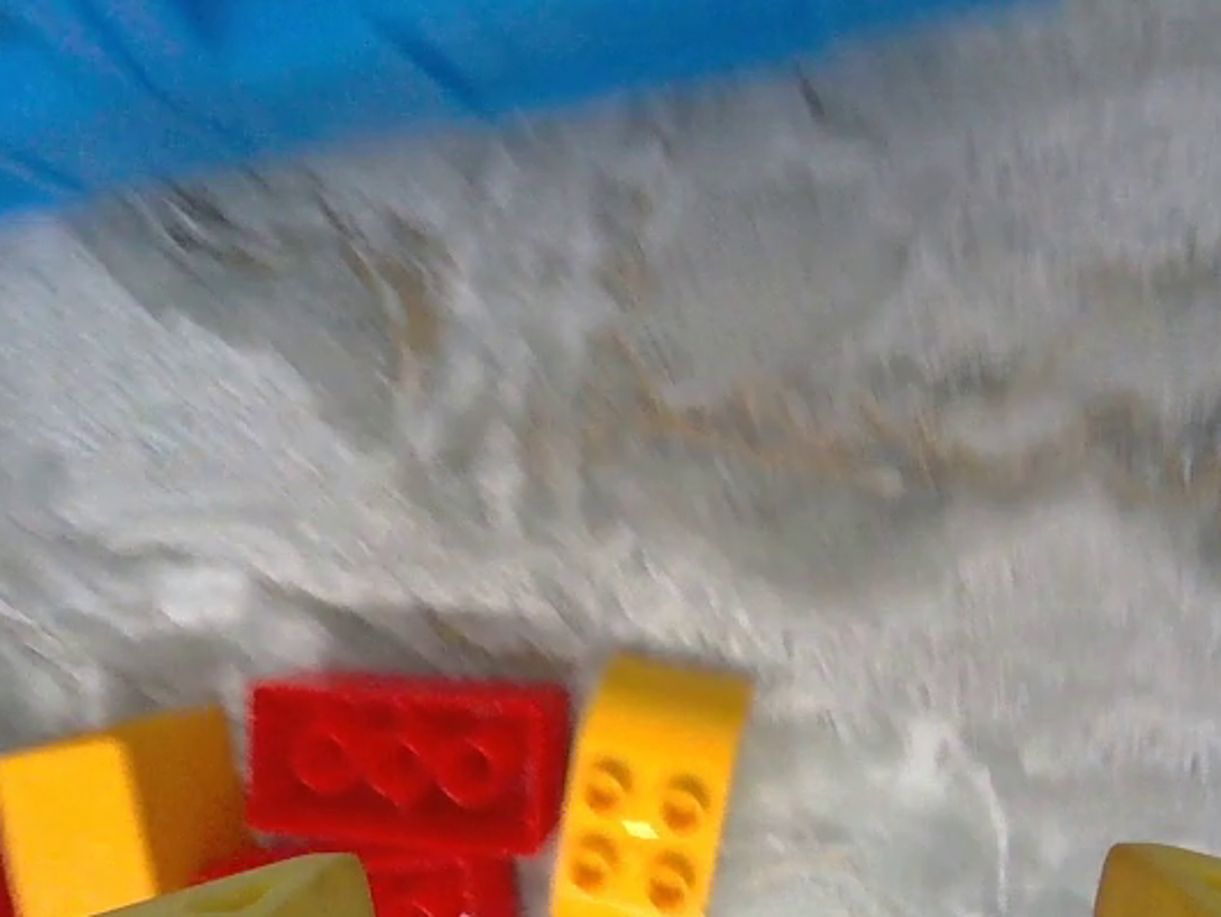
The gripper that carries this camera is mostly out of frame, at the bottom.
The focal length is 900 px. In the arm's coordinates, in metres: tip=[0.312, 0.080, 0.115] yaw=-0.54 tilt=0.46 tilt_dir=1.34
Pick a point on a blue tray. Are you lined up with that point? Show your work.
Blue tray: at (111, 93)
Where the gripper would land: (803, 713)
Gap right in the image ≈ -0.108 m
Gap up in the image ≈ 0.115 m
Image right, in the arm's axes = (cos(yaw), sin(yaw)) = (cos(-0.54), sin(-0.54)) = (0.858, -0.514)
Image up, in the arm's axes = (-sin(yaw), cos(yaw)) = (0.514, 0.858)
Move = gap right · image right + gap up · image up = -0.108 · (0.858, -0.514) + 0.115 · (0.514, 0.858) = (-0.034, 0.154) m
Target = tip + move = (0.312, 0.080) + (-0.034, 0.154) = (0.278, 0.234) m
Distance to move = √((-0.034)² + 0.154²) = 0.158 m
Lined up (within 0.02 m)? 0.158 ≥ 0.02, so no
